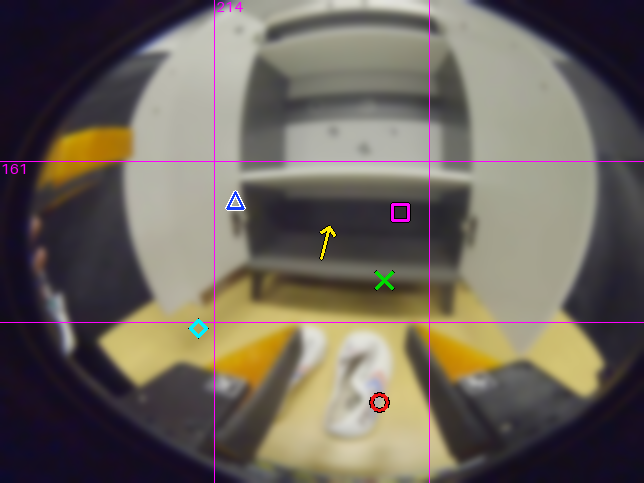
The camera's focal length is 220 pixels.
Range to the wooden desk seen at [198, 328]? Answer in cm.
35.6 cm, roughly.
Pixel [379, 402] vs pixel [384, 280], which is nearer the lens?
Pixel [379, 402], by the look of it.
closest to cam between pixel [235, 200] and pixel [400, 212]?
Pixel [235, 200] is in front.
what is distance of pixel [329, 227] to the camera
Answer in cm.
About 61.7 cm.
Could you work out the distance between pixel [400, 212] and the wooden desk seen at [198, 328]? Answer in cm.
My estimate is 58.6 cm.
